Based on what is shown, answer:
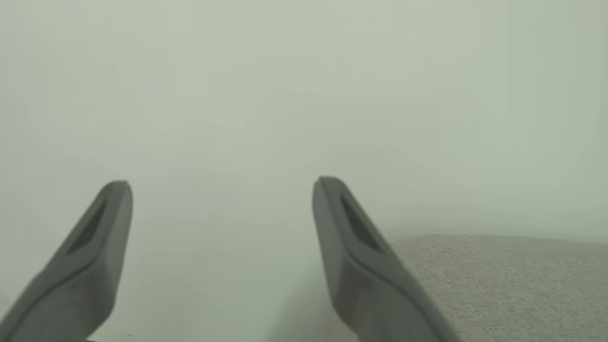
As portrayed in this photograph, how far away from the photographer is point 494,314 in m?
0.348

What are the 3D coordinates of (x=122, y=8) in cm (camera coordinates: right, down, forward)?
(-15.3, -14.0, 36.8)

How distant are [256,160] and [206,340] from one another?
0.261 meters

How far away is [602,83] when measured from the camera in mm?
442

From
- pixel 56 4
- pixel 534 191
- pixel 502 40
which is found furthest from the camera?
pixel 534 191

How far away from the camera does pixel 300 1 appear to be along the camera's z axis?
38.3 cm

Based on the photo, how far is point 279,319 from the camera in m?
0.548

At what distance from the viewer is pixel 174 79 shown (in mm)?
402

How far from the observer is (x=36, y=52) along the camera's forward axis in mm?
376

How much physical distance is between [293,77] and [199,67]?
8.4 centimetres

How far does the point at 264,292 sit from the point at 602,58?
38.0cm

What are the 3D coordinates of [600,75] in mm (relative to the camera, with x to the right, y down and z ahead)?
(240, -79, 437)

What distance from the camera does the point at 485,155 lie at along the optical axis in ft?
1.526

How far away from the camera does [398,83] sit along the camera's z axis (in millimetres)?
425

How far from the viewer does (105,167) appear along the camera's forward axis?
435mm

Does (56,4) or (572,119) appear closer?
(56,4)

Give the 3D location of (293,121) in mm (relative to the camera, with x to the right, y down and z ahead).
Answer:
(-11, -46, 433)

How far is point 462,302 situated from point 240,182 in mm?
217

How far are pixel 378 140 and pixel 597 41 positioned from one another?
184 millimetres

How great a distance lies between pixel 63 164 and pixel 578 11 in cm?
47.0

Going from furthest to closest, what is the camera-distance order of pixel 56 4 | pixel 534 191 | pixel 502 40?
pixel 534 191 > pixel 502 40 > pixel 56 4

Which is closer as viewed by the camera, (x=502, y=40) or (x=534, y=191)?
(x=502, y=40)

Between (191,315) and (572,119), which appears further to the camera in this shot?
(191,315)
